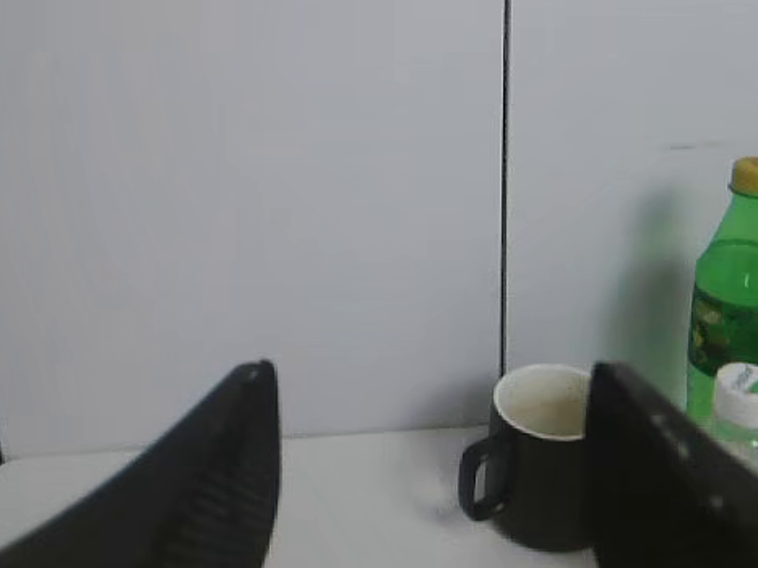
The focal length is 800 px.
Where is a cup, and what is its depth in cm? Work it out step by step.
Position in the image: (531, 453)
Edge pixels: (523, 367), (523, 544)
Span in the image = 544 - 367 = 177 px
True span ≈ 11.7 cm
Depth = focal length · true span / span in the image = 800 · 11.7 / 177 = 52.9 cm
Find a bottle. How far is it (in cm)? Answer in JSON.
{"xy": [744, 273], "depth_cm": 53.6}
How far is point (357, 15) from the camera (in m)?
0.53
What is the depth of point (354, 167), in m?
0.57
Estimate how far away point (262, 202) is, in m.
0.57
